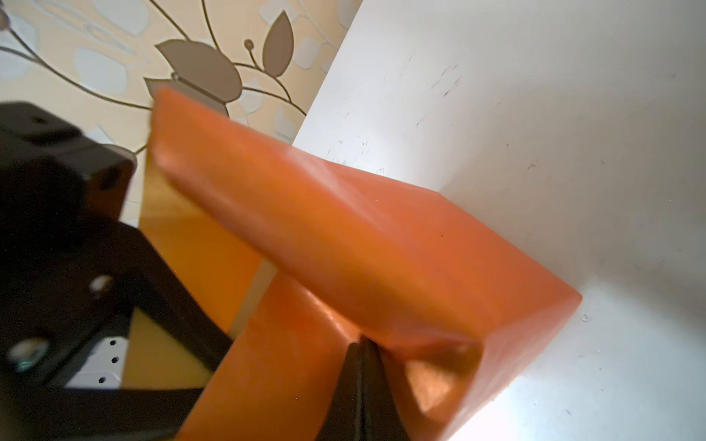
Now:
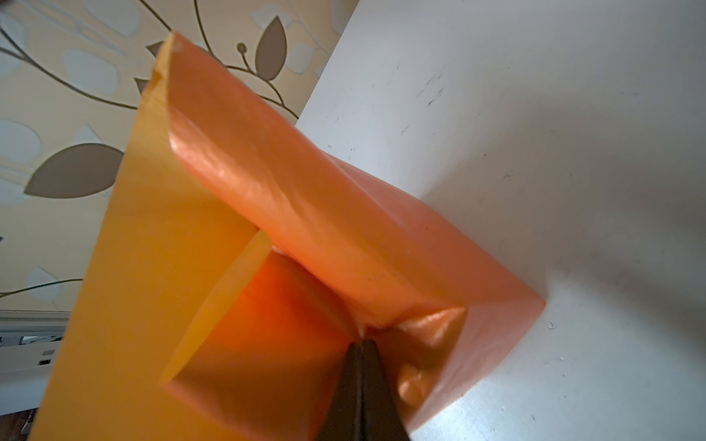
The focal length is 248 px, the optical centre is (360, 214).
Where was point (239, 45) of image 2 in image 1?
[246, 42]
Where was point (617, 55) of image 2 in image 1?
[650, 36]
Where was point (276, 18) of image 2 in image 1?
[282, 12]
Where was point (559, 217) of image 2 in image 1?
[591, 207]
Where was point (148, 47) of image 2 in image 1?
[156, 46]
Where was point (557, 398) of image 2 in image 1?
[594, 393]
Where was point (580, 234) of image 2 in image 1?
[615, 224]
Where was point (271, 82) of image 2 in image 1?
[279, 78]
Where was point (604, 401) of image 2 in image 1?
[646, 395]
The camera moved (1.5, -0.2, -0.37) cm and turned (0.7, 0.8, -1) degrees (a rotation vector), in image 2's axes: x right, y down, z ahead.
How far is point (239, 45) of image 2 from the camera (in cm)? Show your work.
In image 1: (246, 42)
Lens distortion: small, but non-square pixels can throw off triangulation
Depth by eye ≈ 48.2 cm
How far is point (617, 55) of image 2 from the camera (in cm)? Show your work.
In image 1: (650, 36)
Lens distortion: small, but non-square pixels can throw off triangulation
Depth by eye ≈ 17.8 cm
